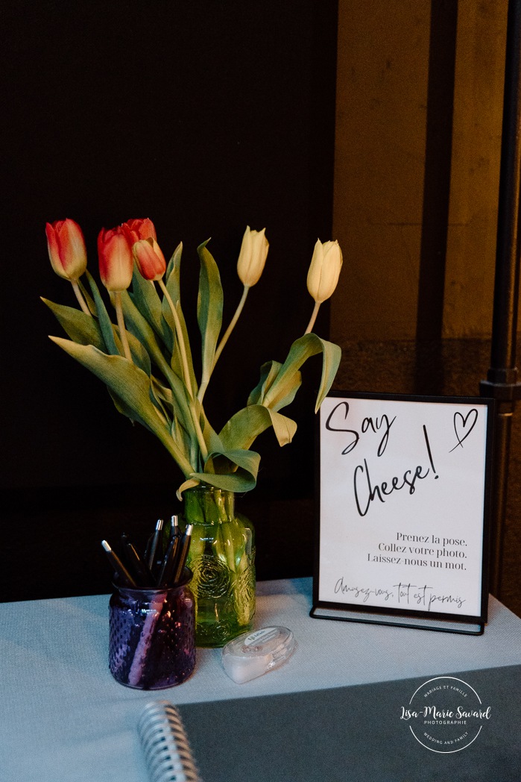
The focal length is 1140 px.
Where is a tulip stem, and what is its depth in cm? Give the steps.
Location: (186, 373)
Endpoints: (162, 279), (206, 460)
Size in the image = sqrt((206 - 162)^2 + (460 - 279)^2) = 186 px
True size: about 19.4 cm
Depth = focal length * true size / size in the image = 1140 * 19.4 / 186 = 118.9 cm
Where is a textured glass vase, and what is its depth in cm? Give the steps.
Location: (220, 566)
Endpoints: (212, 486), (226, 641)
Size in the image = sqrt((226 - 212)^2 + (641 - 486)^2) = 156 px
True size: about 16.1 cm
Depth = focal length * true size / size in the image = 1140 * 16.1 / 156 = 117.7 cm
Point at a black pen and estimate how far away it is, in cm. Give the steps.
Location: (182, 553)
Endpoints: (175, 583), (190, 524)
Size in the image = sqrt((190 - 175)^2 + (583 - 524)^2) = 61 px
True size: about 6.0 cm
Depth = focal length * true size / size in the image = 1140 * 6.0 / 61 = 112.1 cm
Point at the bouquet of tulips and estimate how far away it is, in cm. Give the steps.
Location: (166, 343)
Endpoints: (47, 228), (291, 437)
Size in the image = sqrt((291 - 47)^2 + (437 - 228)^2) = 321 px
True size: about 33.7 cm
Depth = focal length * true size / size in the image = 1140 * 33.7 / 321 = 119.7 cm
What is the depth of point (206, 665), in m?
1.14
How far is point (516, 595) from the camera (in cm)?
146.6
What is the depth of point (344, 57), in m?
1.30
